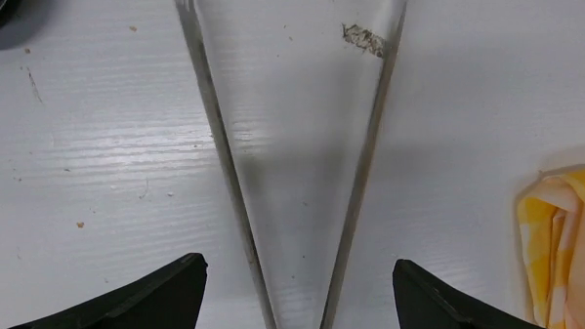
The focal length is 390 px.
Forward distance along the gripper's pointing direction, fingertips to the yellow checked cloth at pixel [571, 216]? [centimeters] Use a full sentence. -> The forward offset of the yellow checked cloth at pixel [571, 216] from the gripper's fingertips along the tool axis is 5.7 cm.
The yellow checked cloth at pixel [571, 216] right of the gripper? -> yes
